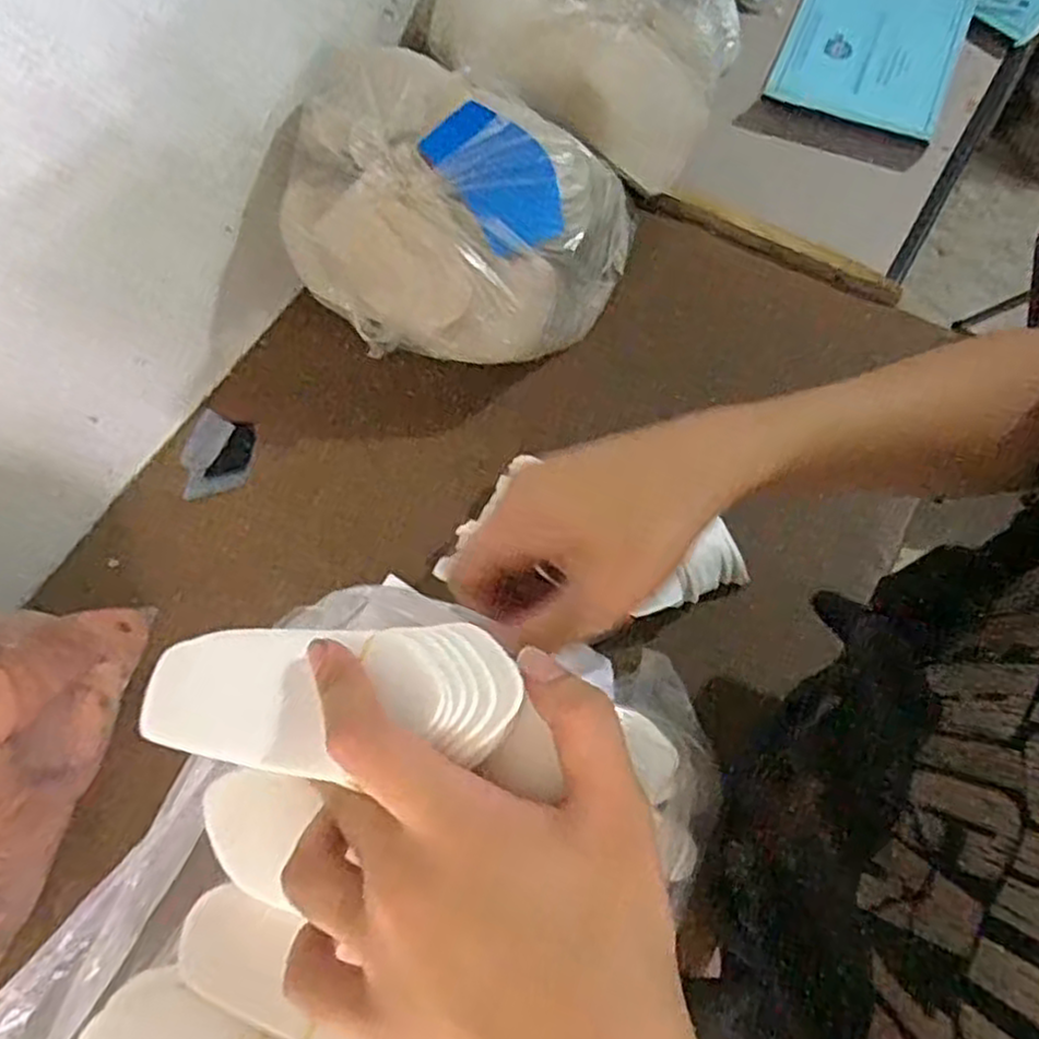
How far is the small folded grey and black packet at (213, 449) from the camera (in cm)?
83.3
